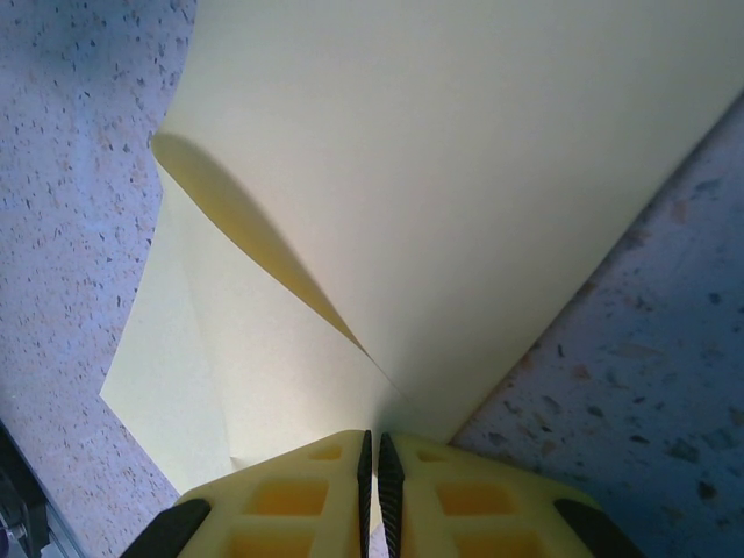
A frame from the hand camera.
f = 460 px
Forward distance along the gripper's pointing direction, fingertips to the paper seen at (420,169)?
approx. 0.006 m
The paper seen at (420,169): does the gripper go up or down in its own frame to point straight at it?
up
